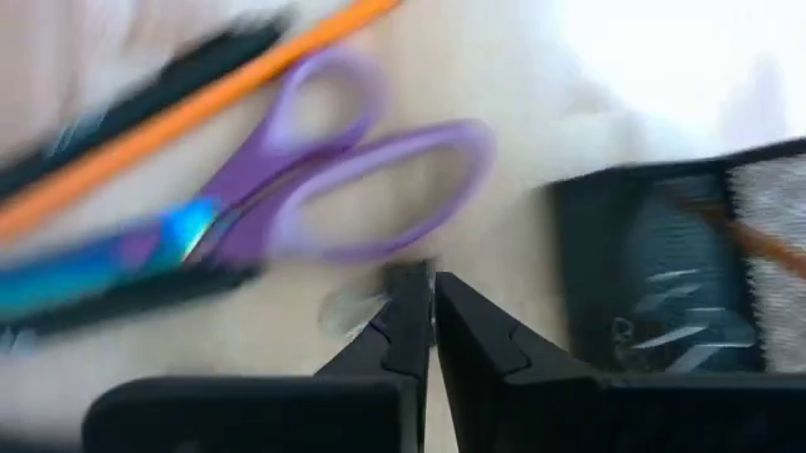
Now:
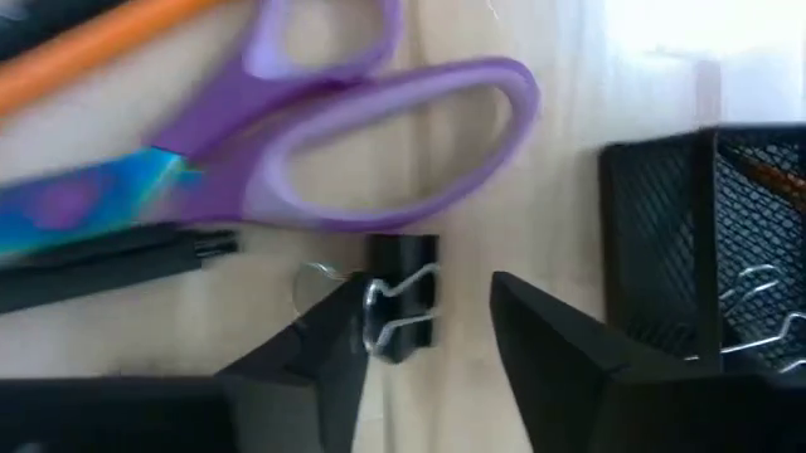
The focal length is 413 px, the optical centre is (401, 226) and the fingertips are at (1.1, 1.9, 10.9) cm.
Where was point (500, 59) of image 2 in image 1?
[458, 123]
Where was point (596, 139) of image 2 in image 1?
[541, 178]
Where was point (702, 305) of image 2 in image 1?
[639, 306]
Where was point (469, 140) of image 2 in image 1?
[438, 184]
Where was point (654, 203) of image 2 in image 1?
[593, 223]
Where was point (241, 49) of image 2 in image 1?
[262, 129]
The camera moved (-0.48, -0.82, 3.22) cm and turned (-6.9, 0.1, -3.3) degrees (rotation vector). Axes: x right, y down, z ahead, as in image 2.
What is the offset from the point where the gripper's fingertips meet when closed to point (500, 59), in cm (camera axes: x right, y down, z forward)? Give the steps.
In image 1: (458, 123)
Lens distortion: small
Without the rotation = (458, 123) rotated by (6.9, -0.1, 3.3) degrees = (467, 72)
Shift in x = 467 - 500 = -33 px
Pixels from centre = 467 - 401 = 66 px
Depth = (focal length × move right - pixels from centre × move ahead) / shift = (413 × (-0.48) - 66 × 3.22) / (-33) = (-198.24 - 212.52) / (-33) = -410.76 / (-33) = 12.4 cm
Right of the camera = (x - centre x) × depth / focal length = (500 - 401) × 12.4 / 413 = 3.0 cm
Down from the camera = (y - centre y) × depth / focal length = (59 - 226) × 12.4 / 413 = -5.0 cm
Offset = (right, down, depth) - fingertips = (3.0, -5.0, 12.4) - (1.1, 1.9, 10.9) = (1.9, -6.9, 1.5) cm
Between the fingers? no
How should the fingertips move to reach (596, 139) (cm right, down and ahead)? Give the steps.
In image 1: (541, 178)
Lens distortion: small
Without the rotation = (541, 178) rotated by (6.9, -0.1, 3.3) degrees = (547, 135)
Shift in x = 547 - 596 = -49 px
Pixels from centre = 547 - 401 = 146 px
Depth = (focal length × move right - pixels from centre × move ahead) / shift = (413 × (-0.48) - 146 × 3.22) / (-49) = (-198.24 - 470.12) / (-49) = -668.36 / (-49) = 13.6 cm
Right of the camera = (x - centre x) × depth / focal length = (596 - 401) × 13.6 / 413 = 6.4 cm
Down from the camera = (y - centre y) × depth / focal length = (139 - 226) × 13.6 / 413 = -2.9 cm
Offset = (right, down, depth) - fingertips = (6.4, -2.9, 13.6) - (1.1, 1.9, 10.9) = (5.3, -4.8, 2.7) cm
Between the fingers? no
